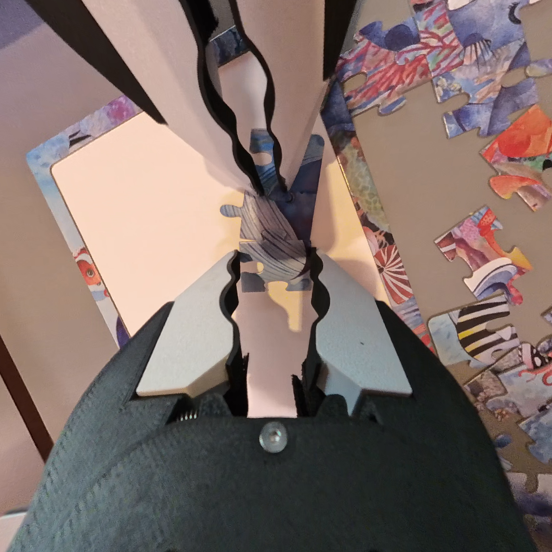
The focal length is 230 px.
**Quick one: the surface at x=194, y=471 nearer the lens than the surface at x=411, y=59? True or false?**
true

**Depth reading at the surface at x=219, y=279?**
4.1 in

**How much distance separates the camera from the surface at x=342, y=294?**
3.8 in

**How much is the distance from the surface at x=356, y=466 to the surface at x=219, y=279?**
3.2 in

